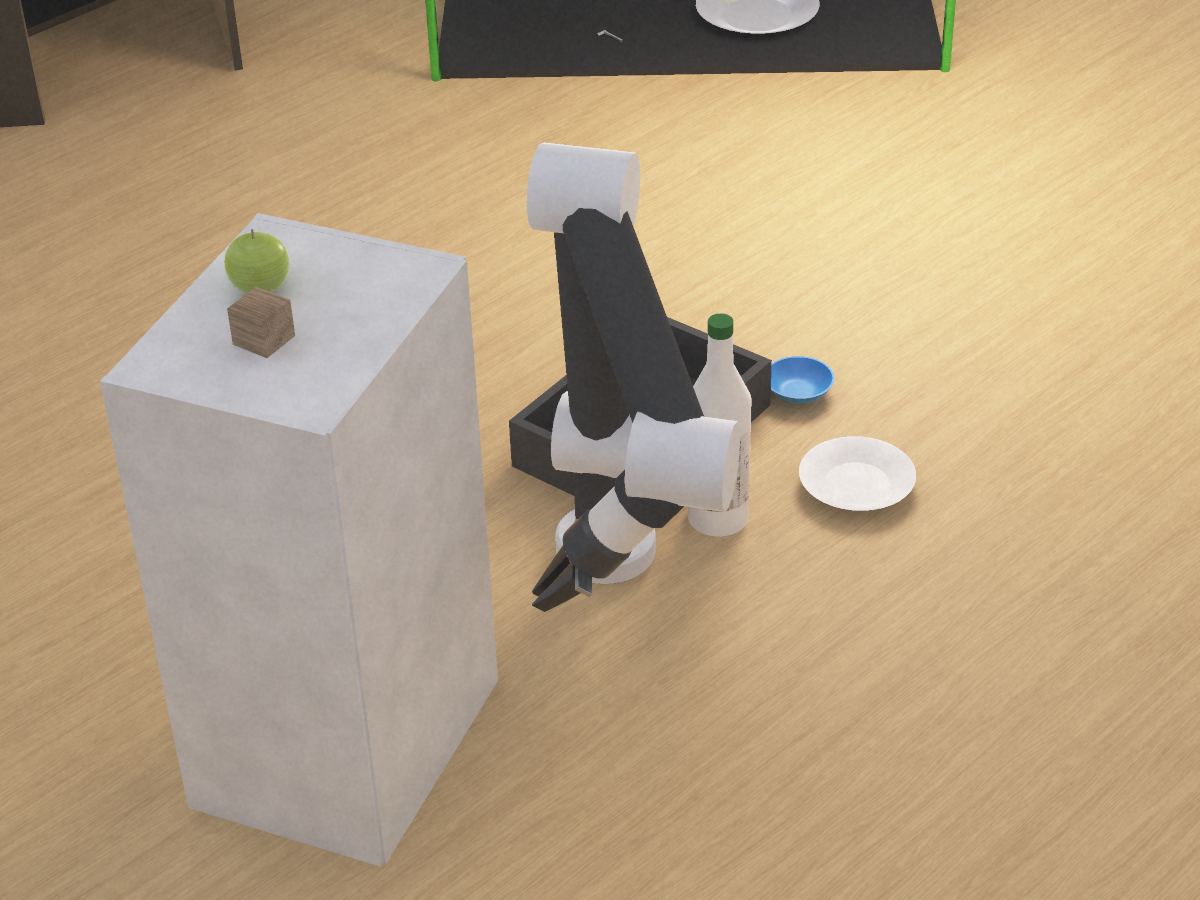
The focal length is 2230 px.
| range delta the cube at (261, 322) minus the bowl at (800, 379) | -0.94 metres |
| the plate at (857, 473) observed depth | 2.85 metres |
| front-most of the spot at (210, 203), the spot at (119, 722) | The spot at (119, 722) |
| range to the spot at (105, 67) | 3.73 metres |
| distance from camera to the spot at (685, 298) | 3.17 metres |
